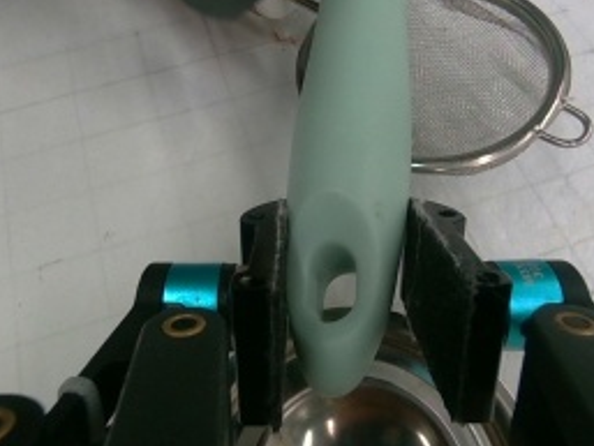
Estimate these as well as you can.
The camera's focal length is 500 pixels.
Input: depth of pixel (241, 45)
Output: approx. 6.7 in
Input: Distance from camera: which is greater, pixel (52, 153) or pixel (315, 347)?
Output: pixel (52, 153)
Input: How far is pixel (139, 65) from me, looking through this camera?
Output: approx. 6.6 in
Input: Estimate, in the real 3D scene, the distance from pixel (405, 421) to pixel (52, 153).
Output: approx. 4.9 in
